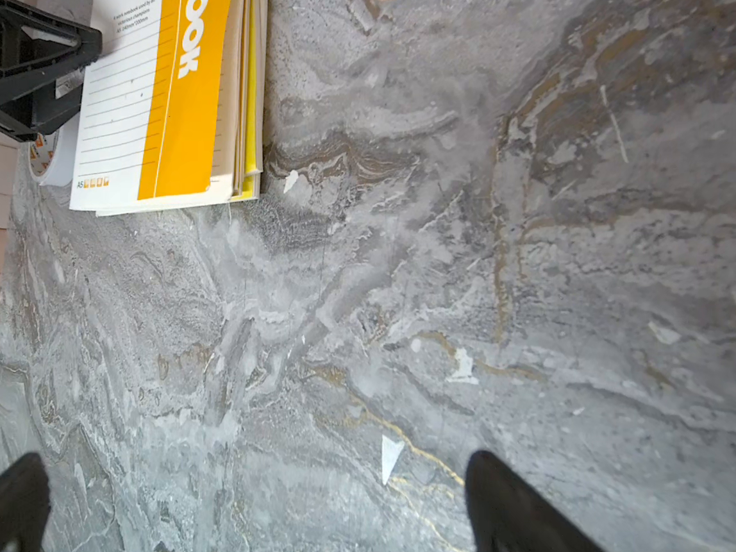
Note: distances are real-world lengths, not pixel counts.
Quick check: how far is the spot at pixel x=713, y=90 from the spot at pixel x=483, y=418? about 12.2 cm
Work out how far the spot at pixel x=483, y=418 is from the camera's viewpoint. about 18.3 cm
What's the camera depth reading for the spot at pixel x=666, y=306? about 15.9 cm
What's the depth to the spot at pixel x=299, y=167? about 22.9 cm
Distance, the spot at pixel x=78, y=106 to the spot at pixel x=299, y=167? about 20.0 cm
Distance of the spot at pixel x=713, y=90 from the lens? about 15.4 cm
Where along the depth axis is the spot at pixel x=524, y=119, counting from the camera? about 17.8 cm
